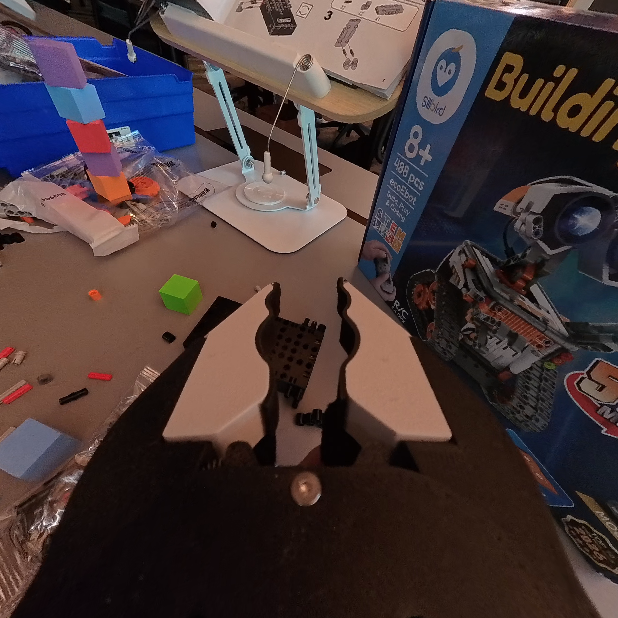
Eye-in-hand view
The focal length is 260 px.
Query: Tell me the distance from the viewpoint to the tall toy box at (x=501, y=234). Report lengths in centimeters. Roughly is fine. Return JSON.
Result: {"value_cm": 16}
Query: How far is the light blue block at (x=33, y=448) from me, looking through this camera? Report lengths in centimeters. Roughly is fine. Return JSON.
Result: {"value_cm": 15}
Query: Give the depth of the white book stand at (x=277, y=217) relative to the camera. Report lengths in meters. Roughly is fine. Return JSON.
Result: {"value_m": 0.37}
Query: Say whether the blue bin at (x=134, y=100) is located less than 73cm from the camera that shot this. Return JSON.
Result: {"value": true}
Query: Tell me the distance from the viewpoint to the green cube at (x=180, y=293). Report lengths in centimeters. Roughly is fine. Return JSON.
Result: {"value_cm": 24}
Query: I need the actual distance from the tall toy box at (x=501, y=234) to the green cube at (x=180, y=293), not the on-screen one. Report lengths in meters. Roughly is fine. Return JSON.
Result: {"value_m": 0.25}
